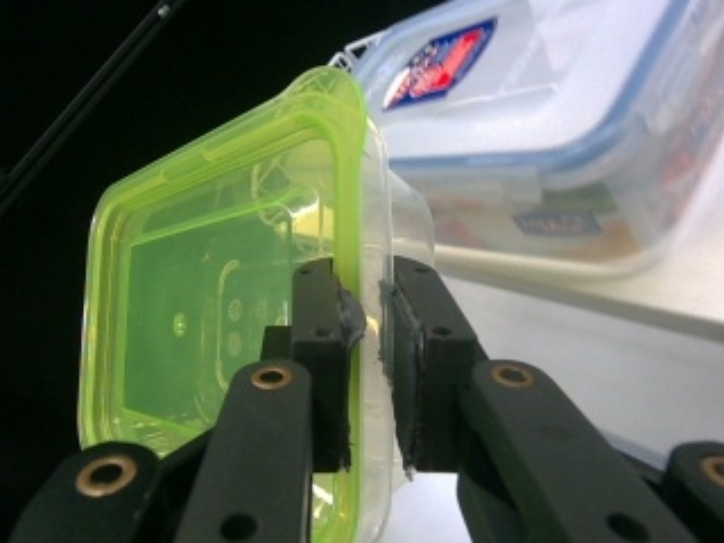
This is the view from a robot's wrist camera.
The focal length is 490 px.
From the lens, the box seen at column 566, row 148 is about 15.1 cm away.
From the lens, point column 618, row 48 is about 16.0 cm away.
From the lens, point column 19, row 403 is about 100.2 cm away.
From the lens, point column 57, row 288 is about 100.6 cm away.
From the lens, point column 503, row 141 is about 16.9 cm away.
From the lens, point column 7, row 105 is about 89.2 cm away.
